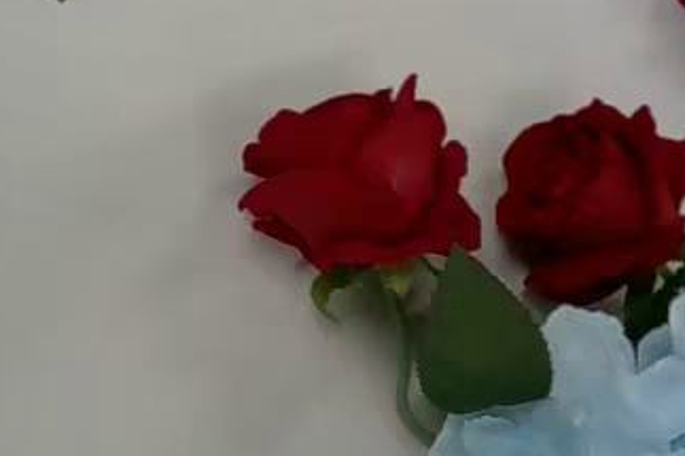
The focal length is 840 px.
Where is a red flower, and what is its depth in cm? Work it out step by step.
Location: (353, 179)
Opposite edges: (337, 98), (369, 264)
Apparent size = √((369 - 337)² + (264 - 98)²) = 169 px
Real size ≈ 6.1 cm
Distance = focal length × real size / apparent size = 840 × 6.1 / 169 = 30.3 cm
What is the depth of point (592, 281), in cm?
32.7
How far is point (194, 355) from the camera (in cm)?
30.5
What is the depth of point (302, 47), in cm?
36.9
